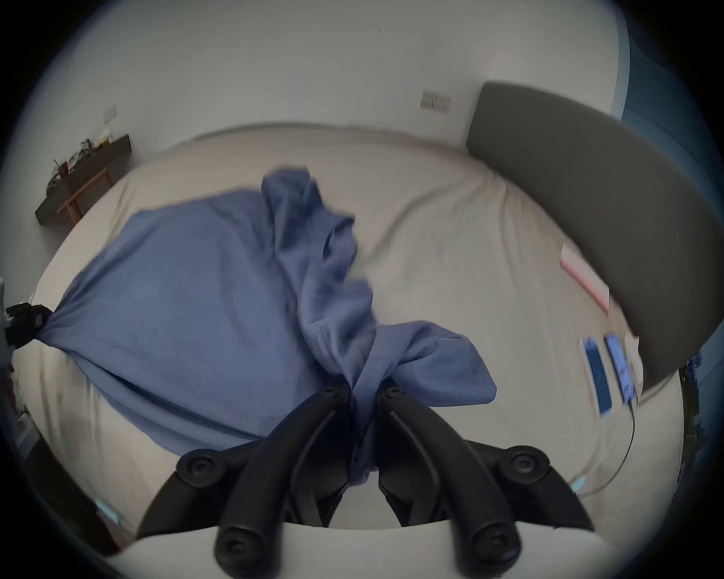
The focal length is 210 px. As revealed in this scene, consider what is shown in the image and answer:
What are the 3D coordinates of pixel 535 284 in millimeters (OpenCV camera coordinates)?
(326, -10, 317)

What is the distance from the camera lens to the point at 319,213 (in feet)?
1.022

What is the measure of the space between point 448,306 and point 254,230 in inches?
11.43

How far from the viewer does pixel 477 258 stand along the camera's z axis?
33.2 cm

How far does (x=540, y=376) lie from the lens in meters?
0.209

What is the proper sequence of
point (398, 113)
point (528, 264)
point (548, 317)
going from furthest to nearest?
1. point (398, 113)
2. point (528, 264)
3. point (548, 317)

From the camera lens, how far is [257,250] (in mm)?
259

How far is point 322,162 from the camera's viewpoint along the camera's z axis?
519mm

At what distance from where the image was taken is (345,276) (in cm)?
25.4

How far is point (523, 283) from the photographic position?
31.2cm

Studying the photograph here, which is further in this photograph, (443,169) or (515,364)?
(443,169)

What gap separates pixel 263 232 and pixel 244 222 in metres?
0.045

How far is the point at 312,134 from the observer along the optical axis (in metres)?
0.747

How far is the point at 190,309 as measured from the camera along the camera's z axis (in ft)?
0.660

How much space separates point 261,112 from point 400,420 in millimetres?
1411

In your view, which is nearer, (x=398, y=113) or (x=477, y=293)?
(x=477, y=293)

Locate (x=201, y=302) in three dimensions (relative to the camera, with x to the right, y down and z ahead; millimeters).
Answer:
(-190, 15, 208)

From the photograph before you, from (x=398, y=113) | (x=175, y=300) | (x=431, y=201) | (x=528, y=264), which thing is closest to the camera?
(x=175, y=300)

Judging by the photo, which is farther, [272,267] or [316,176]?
[316,176]

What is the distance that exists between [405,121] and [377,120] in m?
0.166

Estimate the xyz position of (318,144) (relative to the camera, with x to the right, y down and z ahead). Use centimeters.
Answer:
(-15.4, -51.6, 64.2)

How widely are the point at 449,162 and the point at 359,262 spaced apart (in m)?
0.709

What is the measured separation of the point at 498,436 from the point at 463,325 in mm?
141
